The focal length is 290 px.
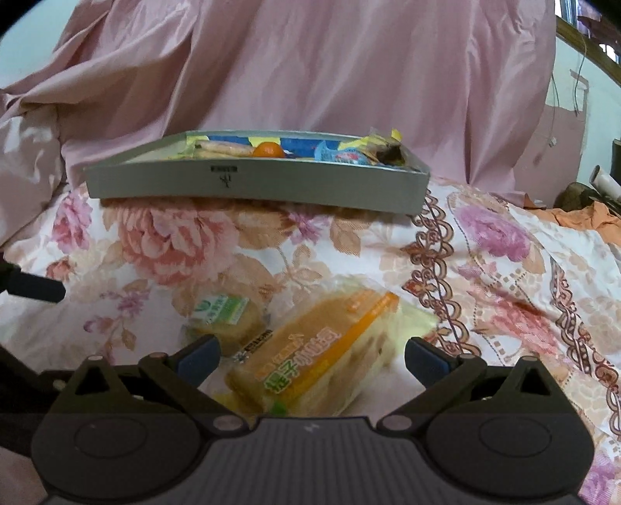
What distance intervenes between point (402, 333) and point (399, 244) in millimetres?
82

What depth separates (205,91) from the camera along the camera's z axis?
441 millimetres

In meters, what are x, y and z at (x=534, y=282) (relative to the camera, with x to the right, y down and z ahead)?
(0.221, 0.013, 0.224)

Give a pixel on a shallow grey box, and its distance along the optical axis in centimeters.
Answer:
(272, 187), 22.5 centimeters

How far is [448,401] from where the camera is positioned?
0.203 feet

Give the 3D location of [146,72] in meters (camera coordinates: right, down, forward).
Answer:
(-0.253, -0.300, 0.305)

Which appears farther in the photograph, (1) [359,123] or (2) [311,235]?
(1) [359,123]

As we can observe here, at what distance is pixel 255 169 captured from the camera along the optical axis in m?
0.215

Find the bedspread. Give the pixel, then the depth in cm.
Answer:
(505, 272), 23.7 cm

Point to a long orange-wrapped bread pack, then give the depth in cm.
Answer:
(322, 357), 13.5 cm

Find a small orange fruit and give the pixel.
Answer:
(268,150)

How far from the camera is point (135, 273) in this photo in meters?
0.248

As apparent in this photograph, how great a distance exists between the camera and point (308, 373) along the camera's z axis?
0.417 ft

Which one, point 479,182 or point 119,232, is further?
point 479,182

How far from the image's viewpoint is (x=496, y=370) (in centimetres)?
7.6

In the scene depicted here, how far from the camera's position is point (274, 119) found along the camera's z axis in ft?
1.555

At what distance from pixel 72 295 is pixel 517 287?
44.4 cm

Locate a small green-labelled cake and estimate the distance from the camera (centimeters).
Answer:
(229, 317), 18.5 centimeters

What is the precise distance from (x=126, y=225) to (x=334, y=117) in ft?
1.268

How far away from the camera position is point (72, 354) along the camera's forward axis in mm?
163

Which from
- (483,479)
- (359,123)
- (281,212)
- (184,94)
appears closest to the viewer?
(483,479)

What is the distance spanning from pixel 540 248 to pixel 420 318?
0.165 metres
